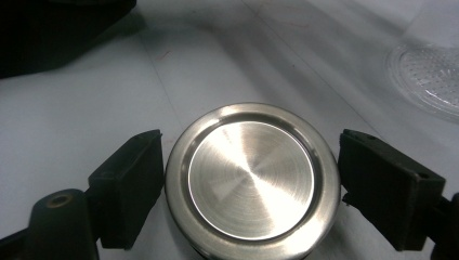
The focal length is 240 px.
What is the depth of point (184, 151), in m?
0.087
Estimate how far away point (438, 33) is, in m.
0.166
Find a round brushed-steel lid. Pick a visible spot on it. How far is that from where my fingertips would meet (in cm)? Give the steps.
Where the fingertips would meet: pixel (247, 143), depth ≈ 11.2 cm
Round brushed-steel lid: pixel (252, 179), depth ≈ 8.2 cm
Forward = object depth − fingertip depth = 8.2 − 11.2 = -3.0 cm
Right of the fingertips ≈ -0.1 cm
Down from the fingertips ≈ 1.1 cm
Total distance = √(forward² + right² + down²) = √((-3.0)² + (-0.1)² + 1.1²) = 3.2 cm
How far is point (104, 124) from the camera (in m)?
0.137
